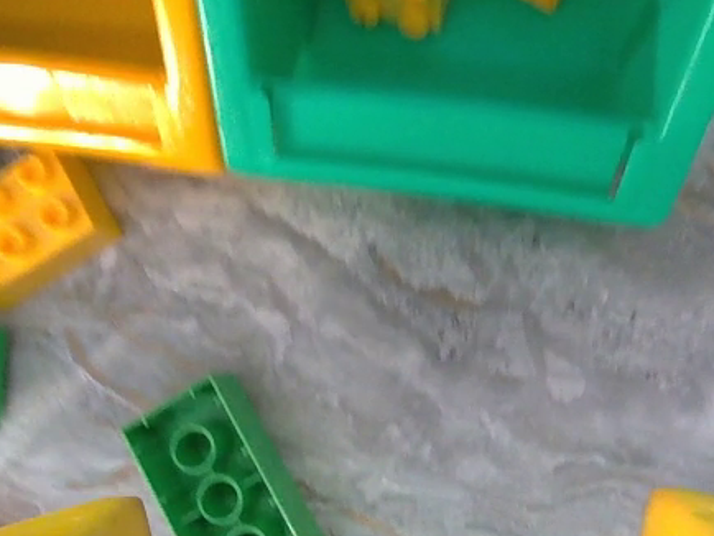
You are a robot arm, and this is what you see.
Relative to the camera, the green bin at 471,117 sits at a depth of 159 mm.
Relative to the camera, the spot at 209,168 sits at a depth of 185 mm.
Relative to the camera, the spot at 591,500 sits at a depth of 185 mm.
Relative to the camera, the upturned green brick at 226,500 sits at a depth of 186 mm.
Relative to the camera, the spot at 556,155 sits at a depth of 160 mm.
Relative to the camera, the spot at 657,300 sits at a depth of 190 mm.
